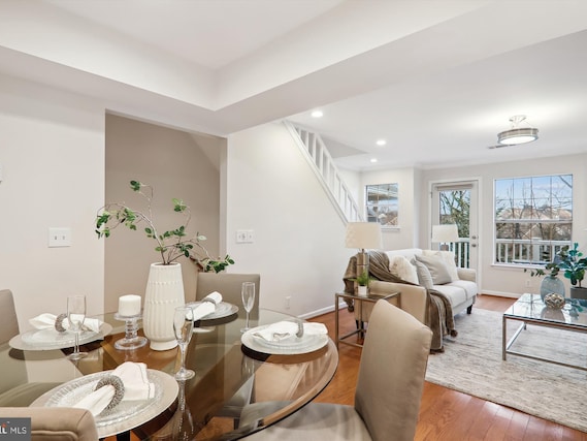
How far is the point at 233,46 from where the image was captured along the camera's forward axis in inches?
86.4

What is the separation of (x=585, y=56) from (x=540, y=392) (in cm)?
244

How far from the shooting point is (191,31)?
2010mm

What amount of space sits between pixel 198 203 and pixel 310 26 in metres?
2.47

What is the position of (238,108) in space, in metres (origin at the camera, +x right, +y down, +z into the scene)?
(-0.42, -0.86, 2.51)

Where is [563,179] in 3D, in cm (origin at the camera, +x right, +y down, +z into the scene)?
(425, -65, 515)

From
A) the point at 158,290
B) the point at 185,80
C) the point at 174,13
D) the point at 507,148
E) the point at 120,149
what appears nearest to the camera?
the point at 158,290

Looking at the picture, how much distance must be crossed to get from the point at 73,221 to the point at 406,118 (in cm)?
337

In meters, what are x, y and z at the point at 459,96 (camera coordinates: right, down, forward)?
(1.56, -1.16, 3.06)

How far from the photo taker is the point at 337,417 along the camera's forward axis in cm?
126

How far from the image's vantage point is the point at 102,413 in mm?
787

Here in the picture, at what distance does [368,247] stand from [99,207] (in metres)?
2.43

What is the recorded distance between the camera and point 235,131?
123 inches

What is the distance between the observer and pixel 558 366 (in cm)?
281

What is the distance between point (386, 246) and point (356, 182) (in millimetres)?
1460

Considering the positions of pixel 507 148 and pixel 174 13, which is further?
pixel 507 148

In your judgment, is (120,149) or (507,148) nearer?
(120,149)

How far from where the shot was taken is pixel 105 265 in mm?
3197

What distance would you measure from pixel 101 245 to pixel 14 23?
1.37 meters

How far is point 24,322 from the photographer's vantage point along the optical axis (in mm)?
2019

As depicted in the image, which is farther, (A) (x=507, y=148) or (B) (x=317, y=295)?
(A) (x=507, y=148)

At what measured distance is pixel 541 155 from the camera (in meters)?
5.23

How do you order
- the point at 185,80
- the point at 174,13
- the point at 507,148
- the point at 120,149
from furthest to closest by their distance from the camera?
the point at 507,148, the point at 120,149, the point at 185,80, the point at 174,13
